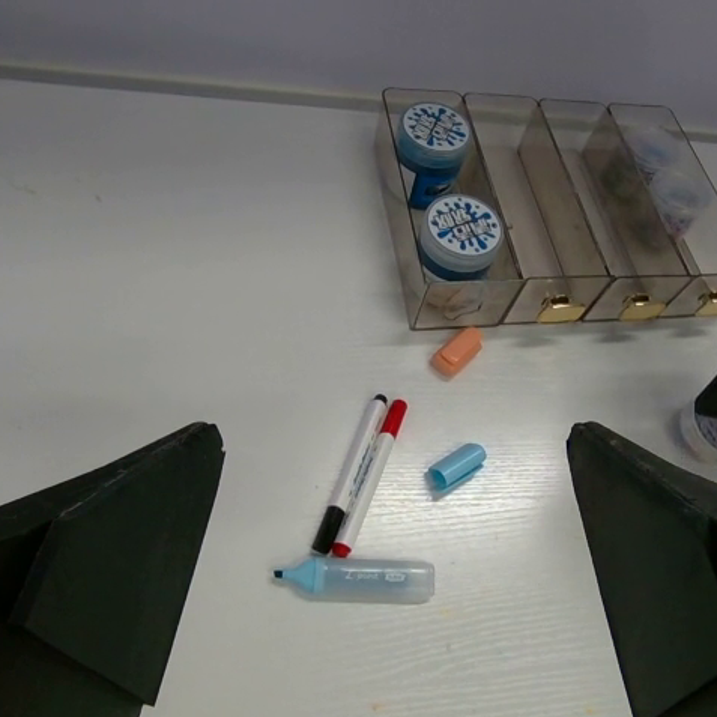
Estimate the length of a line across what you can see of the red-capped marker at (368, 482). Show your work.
Actual span ≈ 12.2 cm
Opposite edges: (338, 557), (402, 400)
Apparent span = √((402 - 338)² + (557 - 400)²) = 170 px
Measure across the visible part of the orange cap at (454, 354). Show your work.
Actual span ≈ 4.8 cm
Opposite edges: (438, 371), (479, 330)
Apparent span = √((479 - 438)² + (371 - 330)²) = 58 px
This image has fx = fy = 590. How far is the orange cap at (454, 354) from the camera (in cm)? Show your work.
Depth = focal length · actual span / apparent span = 590 · 4.8 / 58 = 48.8 cm
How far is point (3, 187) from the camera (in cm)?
46.9
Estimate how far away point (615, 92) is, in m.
0.674
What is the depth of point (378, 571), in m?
0.374
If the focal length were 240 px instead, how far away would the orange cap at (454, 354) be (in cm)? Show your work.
Depth = focal length · actual span / apparent span = 240 · 4.8 / 58 = 19.9 cm
